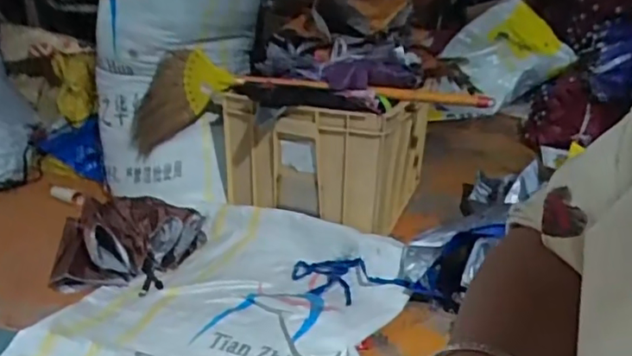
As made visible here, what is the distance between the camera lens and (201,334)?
1.06 m

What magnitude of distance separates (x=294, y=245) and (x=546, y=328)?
113.3cm

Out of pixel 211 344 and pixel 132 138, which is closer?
pixel 211 344

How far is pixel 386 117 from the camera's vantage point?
1220mm

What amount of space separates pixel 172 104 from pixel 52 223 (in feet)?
1.46

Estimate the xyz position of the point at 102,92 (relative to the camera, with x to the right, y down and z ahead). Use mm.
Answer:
(-589, -235, 1555)

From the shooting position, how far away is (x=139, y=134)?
1.45 m

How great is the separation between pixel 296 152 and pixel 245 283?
0.32 m

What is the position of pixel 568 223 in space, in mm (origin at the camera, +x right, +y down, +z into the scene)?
(122, 22, 273)

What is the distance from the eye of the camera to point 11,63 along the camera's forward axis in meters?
1.87

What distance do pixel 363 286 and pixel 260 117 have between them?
44.0 centimetres

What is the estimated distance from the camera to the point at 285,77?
132.2 centimetres

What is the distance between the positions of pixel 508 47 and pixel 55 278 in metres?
1.92

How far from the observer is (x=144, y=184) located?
1465 millimetres

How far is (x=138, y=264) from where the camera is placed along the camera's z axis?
125.9 cm

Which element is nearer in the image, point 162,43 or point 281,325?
point 281,325

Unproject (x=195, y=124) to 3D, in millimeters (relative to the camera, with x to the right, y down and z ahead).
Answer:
(-306, -135, 1434)

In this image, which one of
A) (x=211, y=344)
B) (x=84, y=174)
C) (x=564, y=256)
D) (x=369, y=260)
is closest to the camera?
(x=564, y=256)

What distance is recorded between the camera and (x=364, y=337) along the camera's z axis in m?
1.06

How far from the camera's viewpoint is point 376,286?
1191 mm

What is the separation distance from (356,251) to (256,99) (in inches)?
16.05

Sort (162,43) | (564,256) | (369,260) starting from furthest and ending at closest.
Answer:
(162,43) > (369,260) > (564,256)

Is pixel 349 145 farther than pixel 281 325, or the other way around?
pixel 349 145
